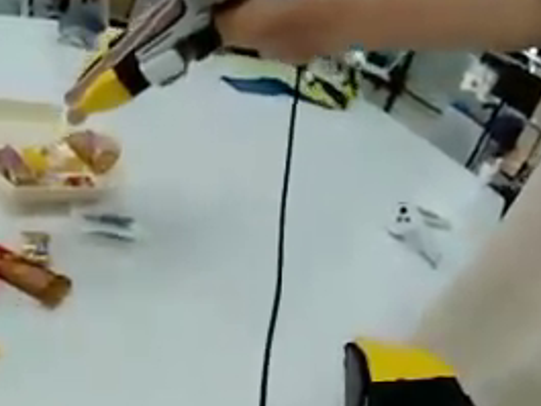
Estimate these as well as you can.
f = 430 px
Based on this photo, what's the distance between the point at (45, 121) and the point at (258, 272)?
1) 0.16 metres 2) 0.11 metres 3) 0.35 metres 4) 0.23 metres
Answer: 3
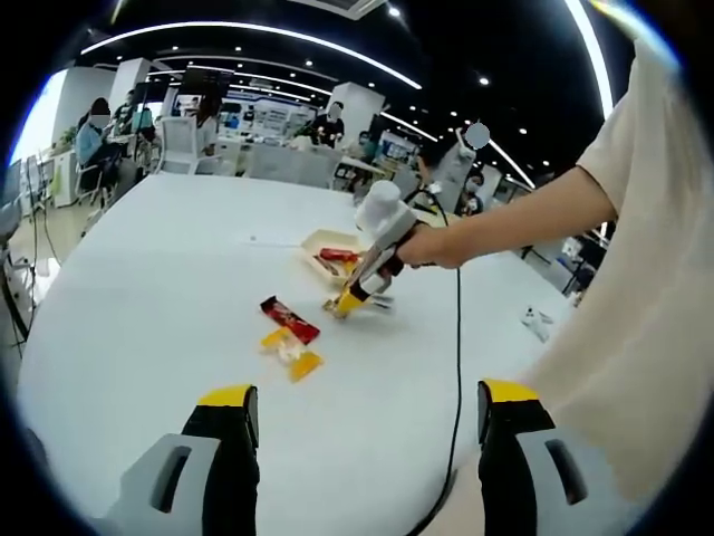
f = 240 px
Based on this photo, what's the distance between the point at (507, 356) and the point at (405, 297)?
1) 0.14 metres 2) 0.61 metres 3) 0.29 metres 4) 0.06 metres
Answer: 3
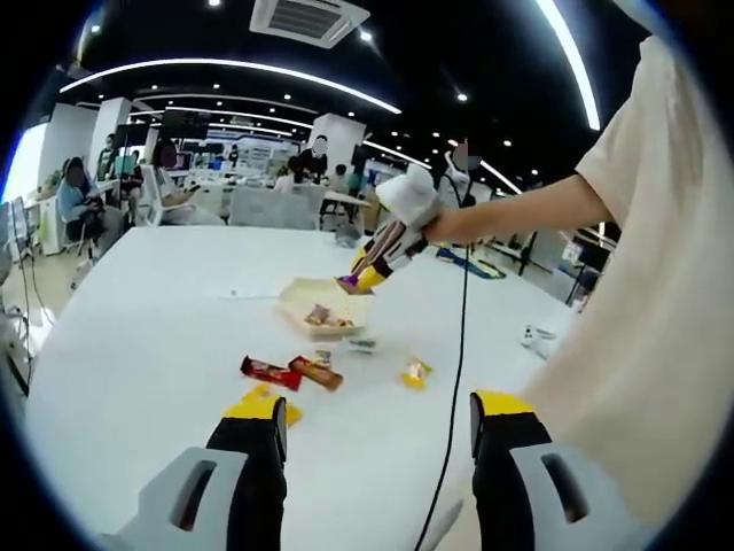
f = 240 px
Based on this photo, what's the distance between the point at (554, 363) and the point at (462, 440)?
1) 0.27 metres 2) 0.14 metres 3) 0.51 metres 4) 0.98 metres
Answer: 3
